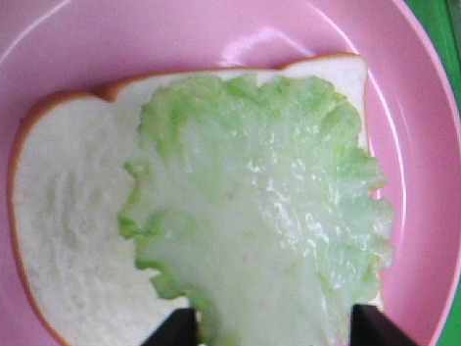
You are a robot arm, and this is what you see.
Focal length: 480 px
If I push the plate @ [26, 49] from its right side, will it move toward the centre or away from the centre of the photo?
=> away from the centre
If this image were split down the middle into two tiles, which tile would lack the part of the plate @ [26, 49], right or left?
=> right
